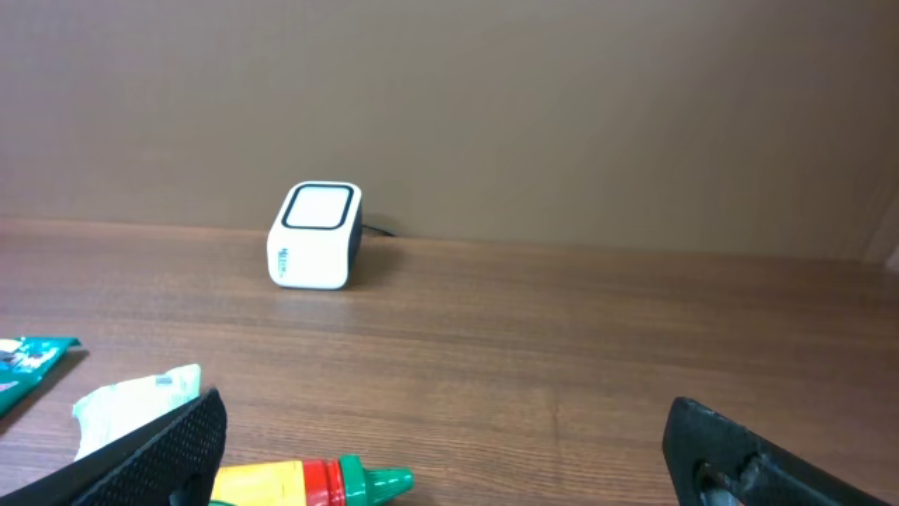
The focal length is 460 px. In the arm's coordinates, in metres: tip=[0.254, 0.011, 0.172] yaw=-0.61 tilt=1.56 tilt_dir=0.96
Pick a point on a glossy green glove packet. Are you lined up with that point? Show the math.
Glossy green glove packet: at (30, 353)
Where the gripper would land, going straight down: below the image
Gap right in the image ≈ -0.336 m
Gap up in the image ≈ 0.225 m
Image right, in the arm's axes = (cos(yaw), sin(yaw)) = (cos(-0.61), sin(-0.61)) = (0.820, -0.573)
Image up, in the arm's axes = (-sin(yaw), cos(yaw)) = (0.573, 0.820)
Move = gap right * image right + gap up * image up = -0.336 * (0.820, -0.573) + 0.225 * (0.573, 0.820) = (-0.147, 0.377) m
Target = tip + move = (0.254, 0.011) + (-0.147, 0.377) = (0.107, 0.388) m
Distance to move = sqrt((-0.147)^2 + 0.377^2) = 0.405 m
Lined up (within 0.02 m)? 0.405 >= 0.02, so no
